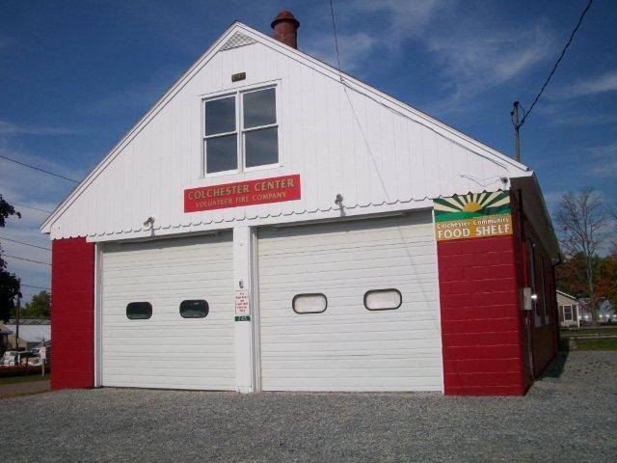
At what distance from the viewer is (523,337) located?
9.77 meters

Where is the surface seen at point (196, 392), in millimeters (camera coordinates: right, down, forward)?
(-2094, 2993, 11172)

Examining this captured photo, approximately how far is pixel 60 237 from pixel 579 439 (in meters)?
10.7

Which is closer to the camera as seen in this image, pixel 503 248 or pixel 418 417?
pixel 418 417

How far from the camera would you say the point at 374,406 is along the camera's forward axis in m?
8.56

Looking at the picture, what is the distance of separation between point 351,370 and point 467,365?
200 cm

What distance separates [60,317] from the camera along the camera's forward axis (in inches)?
494

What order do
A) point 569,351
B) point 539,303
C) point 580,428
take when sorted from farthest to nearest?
1. point 569,351
2. point 539,303
3. point 580,428

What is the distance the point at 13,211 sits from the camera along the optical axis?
2955 centimetres

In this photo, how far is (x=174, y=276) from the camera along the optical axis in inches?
467

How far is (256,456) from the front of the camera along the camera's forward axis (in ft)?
20.0

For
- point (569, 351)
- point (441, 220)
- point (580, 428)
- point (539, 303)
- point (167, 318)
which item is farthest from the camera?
point (569, 351)

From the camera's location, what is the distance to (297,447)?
253 inches

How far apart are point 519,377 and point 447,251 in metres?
2.17

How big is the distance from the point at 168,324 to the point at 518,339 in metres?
6.53

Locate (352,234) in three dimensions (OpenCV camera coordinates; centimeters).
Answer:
(77, 6, 1052)

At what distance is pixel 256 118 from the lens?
1150 centimetres

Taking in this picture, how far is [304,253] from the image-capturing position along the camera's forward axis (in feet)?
35.6

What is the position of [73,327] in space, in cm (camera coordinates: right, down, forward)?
(-486, 199, 1241)

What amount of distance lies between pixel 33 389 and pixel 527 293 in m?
11.4

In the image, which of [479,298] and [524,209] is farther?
[524,209]

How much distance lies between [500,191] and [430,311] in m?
2.21

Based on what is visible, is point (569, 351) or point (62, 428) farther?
point (569, 351)
